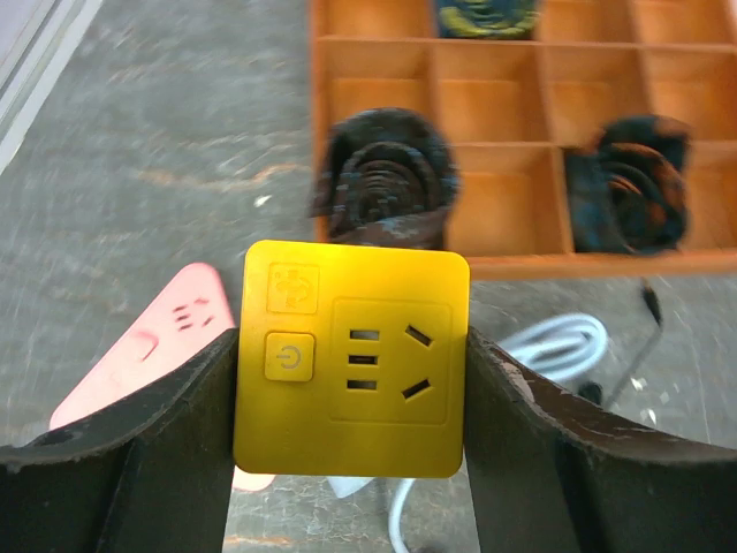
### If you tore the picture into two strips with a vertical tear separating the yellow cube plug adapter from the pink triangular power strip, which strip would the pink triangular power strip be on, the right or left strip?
Left

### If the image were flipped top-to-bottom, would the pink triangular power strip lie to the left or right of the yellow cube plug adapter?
Left

